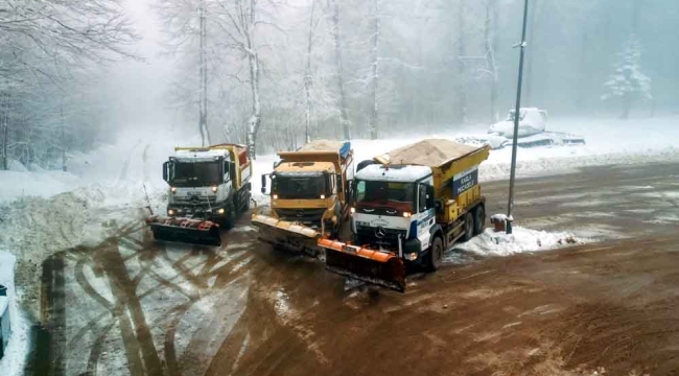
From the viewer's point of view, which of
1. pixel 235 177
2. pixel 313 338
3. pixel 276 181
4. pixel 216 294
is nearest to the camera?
pixel 313 338

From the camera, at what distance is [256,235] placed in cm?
1788

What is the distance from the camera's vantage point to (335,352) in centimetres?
975

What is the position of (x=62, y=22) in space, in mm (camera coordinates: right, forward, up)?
(-7310, 12641, 4364)

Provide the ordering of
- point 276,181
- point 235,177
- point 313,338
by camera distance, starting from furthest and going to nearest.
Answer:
1. point 235,177
2. point 276,181
3. point 313,338

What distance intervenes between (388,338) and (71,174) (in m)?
25.3

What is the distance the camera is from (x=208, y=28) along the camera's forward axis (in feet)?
116

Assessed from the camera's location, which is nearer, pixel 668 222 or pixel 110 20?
pixel 110 20

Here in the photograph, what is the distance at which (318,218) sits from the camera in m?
15.8

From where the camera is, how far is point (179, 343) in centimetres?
1028

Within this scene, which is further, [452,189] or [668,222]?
[668,222]

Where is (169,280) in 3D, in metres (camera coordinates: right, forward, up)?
(-4.89, 13.80, -2.66)

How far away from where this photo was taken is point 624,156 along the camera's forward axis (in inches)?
1331

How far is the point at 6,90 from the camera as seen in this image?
89.2 ft

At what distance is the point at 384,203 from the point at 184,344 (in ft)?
20.2

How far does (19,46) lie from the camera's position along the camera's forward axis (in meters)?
15.6

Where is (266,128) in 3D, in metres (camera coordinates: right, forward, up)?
(-7.05, 46.56, 5.73)

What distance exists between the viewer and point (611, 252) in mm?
15289

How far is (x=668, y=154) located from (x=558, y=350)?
31.9 m

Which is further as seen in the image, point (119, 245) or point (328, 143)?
point (328, 143)

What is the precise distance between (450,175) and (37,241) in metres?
14.2

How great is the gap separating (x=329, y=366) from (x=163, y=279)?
679 centimetres

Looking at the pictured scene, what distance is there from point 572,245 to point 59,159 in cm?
4227
